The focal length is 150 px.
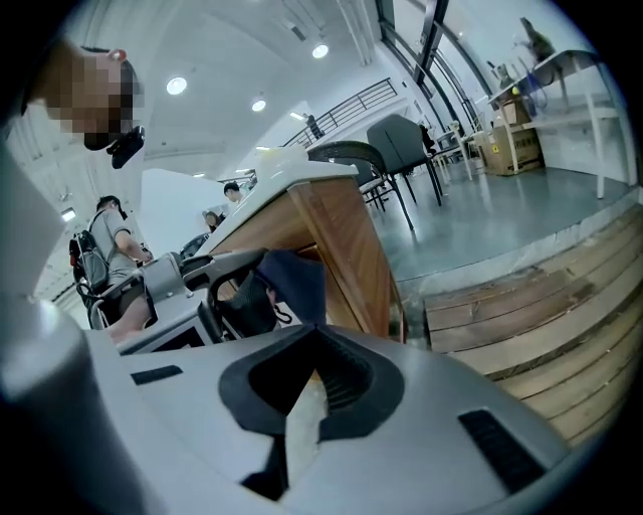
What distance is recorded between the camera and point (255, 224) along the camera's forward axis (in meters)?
0.21

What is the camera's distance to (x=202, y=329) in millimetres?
80

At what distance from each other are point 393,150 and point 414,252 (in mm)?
874

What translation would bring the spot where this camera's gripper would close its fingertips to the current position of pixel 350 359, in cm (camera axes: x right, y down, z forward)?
(2.4, 0.5, -3.6)

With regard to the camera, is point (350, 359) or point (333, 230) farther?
point (333, 230)

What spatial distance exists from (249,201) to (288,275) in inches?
4.37

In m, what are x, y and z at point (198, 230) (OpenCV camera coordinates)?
(-2.800, -0.496, 3.011)

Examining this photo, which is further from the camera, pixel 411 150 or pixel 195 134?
pixel 195 134

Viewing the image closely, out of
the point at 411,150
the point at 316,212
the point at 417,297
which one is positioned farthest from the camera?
the point at 411,150

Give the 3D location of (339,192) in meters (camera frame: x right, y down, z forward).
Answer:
(0.041, -0.114, 0.277)

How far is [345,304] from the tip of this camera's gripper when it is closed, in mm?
115

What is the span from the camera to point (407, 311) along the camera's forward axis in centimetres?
61.4

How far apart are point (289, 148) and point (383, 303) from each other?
33.8 centimetres

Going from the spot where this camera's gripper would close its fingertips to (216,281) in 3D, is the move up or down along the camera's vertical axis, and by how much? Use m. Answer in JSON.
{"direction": "up", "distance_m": 0.025}

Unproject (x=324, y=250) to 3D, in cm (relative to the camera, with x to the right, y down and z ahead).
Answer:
(0.8, -0.1, 18.4)

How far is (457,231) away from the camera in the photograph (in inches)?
24.84

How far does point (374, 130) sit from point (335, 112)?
16.842 feet

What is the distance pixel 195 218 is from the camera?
3020 millimetres

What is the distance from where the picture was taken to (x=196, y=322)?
0.08m

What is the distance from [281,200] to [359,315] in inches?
7.55

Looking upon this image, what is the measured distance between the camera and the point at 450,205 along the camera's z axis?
3.058 ft

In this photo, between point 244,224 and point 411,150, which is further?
point 411,150

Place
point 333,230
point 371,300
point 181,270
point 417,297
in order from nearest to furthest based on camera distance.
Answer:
point 181,270 → point 333,230 → point 371,300 → point 417,297

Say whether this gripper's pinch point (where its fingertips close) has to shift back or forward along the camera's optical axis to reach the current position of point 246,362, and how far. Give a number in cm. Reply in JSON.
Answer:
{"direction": "back", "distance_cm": 5.1}

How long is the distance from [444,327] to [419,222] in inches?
31.98

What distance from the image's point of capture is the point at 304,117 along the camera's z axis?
459.1 centimetres

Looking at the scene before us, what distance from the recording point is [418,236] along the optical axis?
0.81 meters
